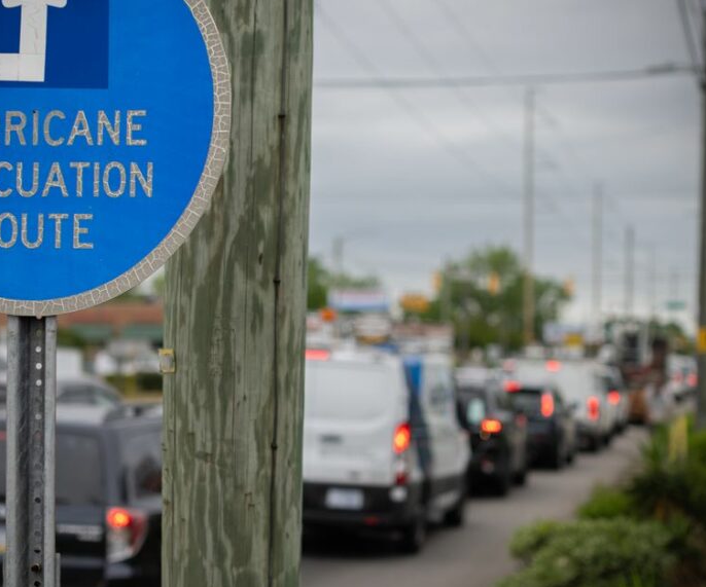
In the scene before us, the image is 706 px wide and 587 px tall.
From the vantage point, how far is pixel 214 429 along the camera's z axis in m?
3.28

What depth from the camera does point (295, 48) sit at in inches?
132

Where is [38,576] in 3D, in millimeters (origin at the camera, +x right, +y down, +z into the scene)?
(-604, 544, 2550)

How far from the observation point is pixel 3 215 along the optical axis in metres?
2.57

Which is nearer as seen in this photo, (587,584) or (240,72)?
(240,72)

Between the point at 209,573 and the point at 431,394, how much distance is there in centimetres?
1300

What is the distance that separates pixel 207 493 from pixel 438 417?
13190 mm

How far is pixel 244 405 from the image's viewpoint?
3.27 m

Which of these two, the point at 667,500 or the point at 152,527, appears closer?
the point at 152,527

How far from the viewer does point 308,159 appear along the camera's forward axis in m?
3.45

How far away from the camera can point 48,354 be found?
257 centimetres

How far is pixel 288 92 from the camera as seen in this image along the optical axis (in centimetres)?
335

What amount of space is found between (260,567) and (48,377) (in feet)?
3.17

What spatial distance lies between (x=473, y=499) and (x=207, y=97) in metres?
19.5

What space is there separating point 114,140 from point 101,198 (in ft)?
0.40

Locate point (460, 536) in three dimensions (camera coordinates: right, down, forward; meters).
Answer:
(1.35, 3.05, 16.89)

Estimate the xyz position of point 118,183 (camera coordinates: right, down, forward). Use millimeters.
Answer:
(-458, -216, 2604)

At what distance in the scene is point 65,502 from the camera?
8.40 meters

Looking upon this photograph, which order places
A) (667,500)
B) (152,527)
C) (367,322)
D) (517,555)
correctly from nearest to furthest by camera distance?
1. (152,527)
2. (517,555)
3. (667,500)
4. (367,322)

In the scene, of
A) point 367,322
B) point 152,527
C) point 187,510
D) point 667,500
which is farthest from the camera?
point 367,322

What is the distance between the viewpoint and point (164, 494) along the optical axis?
11.1ft

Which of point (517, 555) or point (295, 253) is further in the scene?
point (517, 555)

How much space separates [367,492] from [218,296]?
11.2 meters
